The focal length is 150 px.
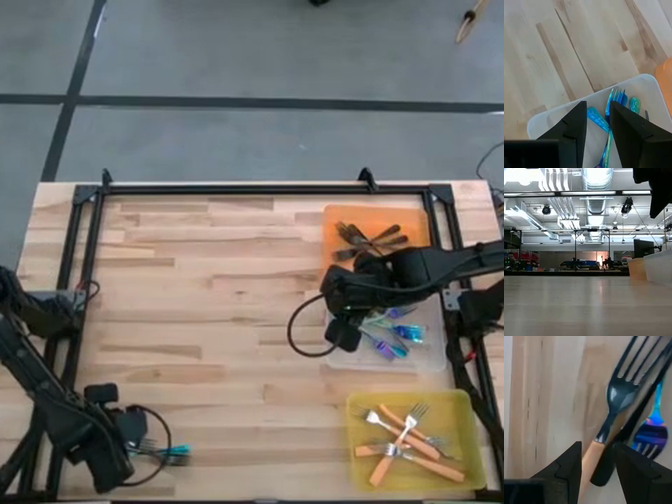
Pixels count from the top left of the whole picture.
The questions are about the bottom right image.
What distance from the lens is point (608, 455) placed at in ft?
0.417

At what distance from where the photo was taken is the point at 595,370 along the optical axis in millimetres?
106

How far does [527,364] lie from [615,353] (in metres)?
0.061

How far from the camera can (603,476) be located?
13.6cm

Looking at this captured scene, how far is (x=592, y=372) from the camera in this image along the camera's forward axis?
10.7 cm

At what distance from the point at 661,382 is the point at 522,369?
3.87 inches

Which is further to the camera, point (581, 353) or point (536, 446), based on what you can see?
point (536, 446)

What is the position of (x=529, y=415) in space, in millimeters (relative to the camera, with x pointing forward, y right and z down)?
(118, -46, -3)

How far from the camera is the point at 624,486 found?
0.283 ft

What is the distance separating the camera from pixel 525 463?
135 millimetres

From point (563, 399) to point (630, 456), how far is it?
2.48 inches

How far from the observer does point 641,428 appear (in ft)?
0.389

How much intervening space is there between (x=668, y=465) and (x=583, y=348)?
4.95 inches

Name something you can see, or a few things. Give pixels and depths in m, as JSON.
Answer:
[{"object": "orange-handled fork", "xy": [613, 406], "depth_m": 0.113}]

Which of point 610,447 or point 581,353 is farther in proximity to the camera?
point 610,447

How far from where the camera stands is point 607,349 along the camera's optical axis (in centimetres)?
10.1

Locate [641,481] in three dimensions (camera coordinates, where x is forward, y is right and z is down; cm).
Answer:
(6.6, 2.4, 2.7)
